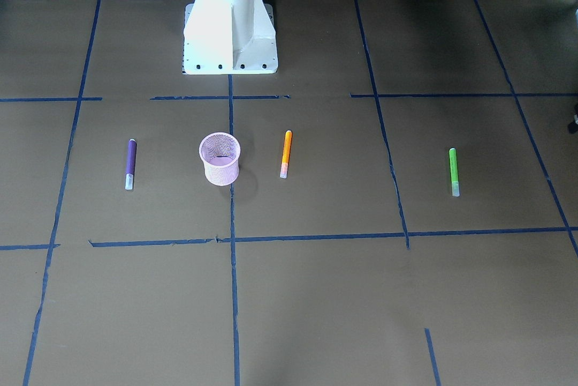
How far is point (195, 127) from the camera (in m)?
0.96
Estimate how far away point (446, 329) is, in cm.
77.7
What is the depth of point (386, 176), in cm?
92.5
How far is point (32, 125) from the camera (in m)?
0.93
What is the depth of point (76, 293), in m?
0.78
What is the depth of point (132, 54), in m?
1.05
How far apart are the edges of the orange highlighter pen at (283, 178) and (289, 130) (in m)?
0.13
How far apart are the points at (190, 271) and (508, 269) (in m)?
0.72
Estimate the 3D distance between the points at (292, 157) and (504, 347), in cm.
61.2
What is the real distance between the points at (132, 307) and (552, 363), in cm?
87.2
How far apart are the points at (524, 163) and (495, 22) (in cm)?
52.0
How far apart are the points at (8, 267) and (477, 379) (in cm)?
99.5
